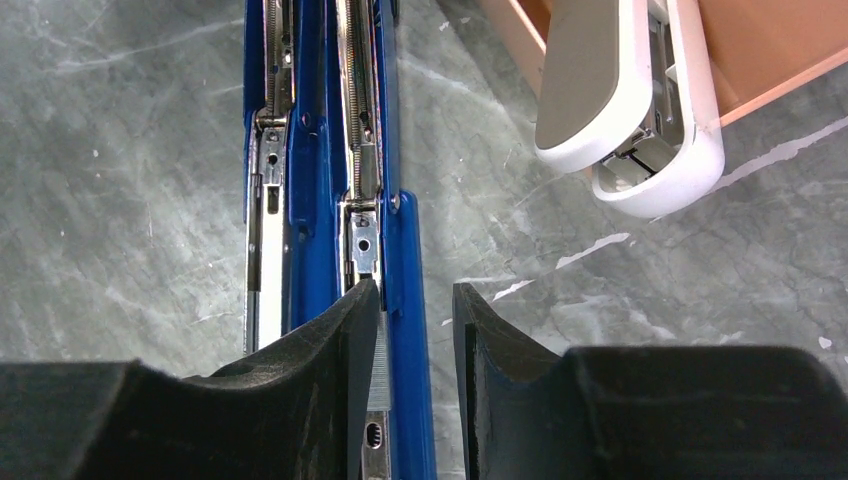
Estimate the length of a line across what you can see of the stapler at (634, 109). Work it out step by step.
Physical size ≈ 4.4 cm
Opposite edges: (538, 109), (717, 109)
Apparent size = 717 - 538 = 179 px
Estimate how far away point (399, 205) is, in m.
0.172
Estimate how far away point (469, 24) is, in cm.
17.9
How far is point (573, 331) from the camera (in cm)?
17.5
